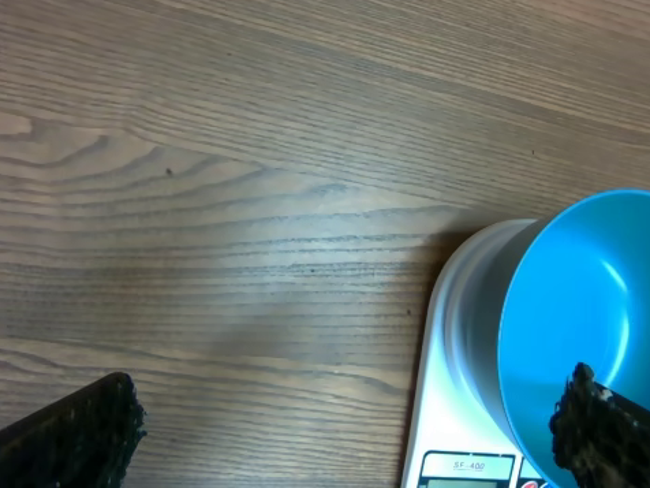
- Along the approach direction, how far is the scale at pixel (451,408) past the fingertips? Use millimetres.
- ~139 millimetres.
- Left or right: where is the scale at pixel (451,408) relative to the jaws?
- Right.
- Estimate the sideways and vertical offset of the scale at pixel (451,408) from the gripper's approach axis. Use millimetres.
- 60 millimetres to the right; 149 millimetres down.
